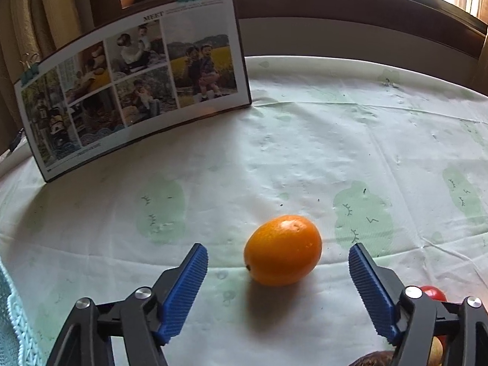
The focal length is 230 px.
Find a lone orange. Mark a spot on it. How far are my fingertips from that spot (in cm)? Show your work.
Where the fingertips would meet: at (276, 248), depth ~ 13.1 cm
Lone orange: at (283, 250), depth ~ 11.2 cm
Ahead = object depth - fingertip depth = 11.2 - 13.1 = -1.9 cm
Right of the fingertips ~ 0.3 cm
Down from the fingertips ~ -0.4 cm
Distance = sqrt(ahead**2 + right**2 + down**2) = sqrt((-1.9)**2 + 0.3**2 + (-0.4)**2) = 2.0 cm
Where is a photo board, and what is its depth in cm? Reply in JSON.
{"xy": [130, 81], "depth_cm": 18.8}
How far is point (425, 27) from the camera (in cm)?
46.2
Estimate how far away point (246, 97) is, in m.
0.251
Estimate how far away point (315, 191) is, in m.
0.176
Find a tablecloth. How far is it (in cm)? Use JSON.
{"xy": [353, 152], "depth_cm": 20.4}
